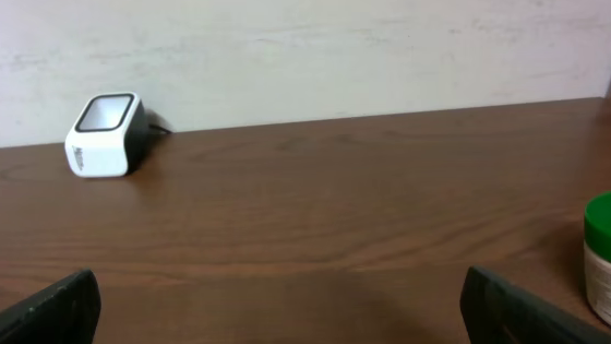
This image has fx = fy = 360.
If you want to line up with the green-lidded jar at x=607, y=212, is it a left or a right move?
Right!
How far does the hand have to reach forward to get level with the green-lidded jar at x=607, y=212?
138 millimetres ahead.
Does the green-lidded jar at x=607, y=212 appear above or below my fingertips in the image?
The green-lidded jar at x=607, y=212 appears above the fingertips in the image.
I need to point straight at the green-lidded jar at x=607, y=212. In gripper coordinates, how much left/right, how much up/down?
Shift 225 millimetres to the right and 54 millimetres down.
